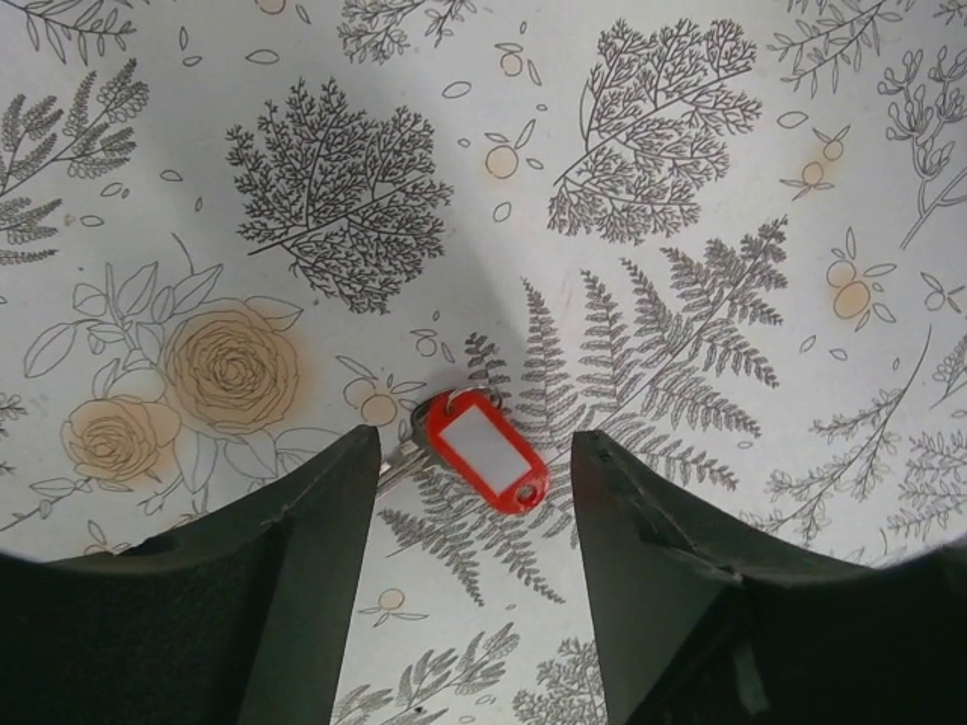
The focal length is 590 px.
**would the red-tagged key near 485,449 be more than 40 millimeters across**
no

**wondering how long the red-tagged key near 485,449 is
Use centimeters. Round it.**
5

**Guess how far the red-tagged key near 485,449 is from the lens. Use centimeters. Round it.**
18

